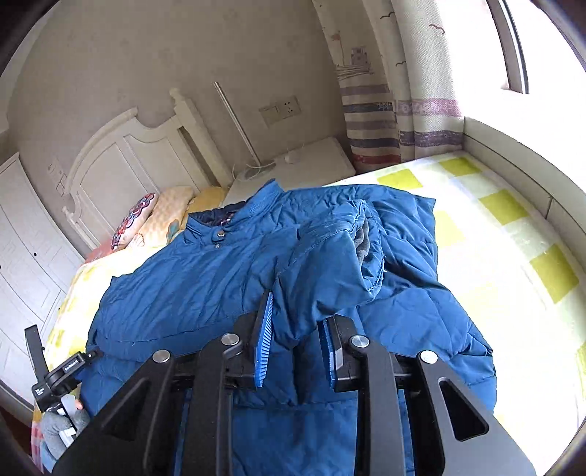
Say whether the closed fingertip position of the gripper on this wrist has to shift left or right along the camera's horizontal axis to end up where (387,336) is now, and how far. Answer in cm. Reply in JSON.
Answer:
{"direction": "right", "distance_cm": 6.0}

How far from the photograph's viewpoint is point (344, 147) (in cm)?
91.8

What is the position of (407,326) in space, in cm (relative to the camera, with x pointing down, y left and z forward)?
(5.7, -7.6, 13.1)

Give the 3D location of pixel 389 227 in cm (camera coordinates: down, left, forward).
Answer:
(-1.2, -8.5, 19.1)

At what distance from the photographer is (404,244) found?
17.0 cm

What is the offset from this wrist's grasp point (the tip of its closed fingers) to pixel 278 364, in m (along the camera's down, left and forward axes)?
(0.046, 0.012, 0.006)

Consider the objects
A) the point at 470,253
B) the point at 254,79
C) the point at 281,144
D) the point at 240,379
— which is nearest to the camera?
the point at 240,379

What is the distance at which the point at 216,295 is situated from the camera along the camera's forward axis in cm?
19.7

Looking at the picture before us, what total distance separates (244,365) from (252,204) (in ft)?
0.91

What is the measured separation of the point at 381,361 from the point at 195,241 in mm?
353

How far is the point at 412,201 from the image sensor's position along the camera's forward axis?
221 millimetres

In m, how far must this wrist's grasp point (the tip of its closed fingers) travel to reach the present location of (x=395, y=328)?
0.07

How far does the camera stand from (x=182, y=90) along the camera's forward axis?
2.578 ft

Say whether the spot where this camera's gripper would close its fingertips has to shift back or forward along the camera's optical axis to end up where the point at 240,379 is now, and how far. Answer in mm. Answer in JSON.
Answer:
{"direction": "back", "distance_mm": 67}

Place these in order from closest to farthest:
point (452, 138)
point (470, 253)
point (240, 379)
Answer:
1. point (240, 379)
2. point (470, 253)
3. point (452, 138)

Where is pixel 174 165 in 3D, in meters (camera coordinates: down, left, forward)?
(-0.392, 0.624, 1.005)

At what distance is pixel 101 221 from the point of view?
47.78 inches

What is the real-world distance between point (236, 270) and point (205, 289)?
0.04 m

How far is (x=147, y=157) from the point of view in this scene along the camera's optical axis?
0.96 meters

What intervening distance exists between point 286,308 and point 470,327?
128mm

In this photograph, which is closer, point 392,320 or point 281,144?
point 392,320

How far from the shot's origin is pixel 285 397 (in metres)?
0.13

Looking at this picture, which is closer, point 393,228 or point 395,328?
point 395,328

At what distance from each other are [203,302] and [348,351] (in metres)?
0.16

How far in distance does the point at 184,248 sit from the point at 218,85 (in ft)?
2.58

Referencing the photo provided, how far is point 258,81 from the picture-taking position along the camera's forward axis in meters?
0.80

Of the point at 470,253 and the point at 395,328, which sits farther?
the point at 470,253
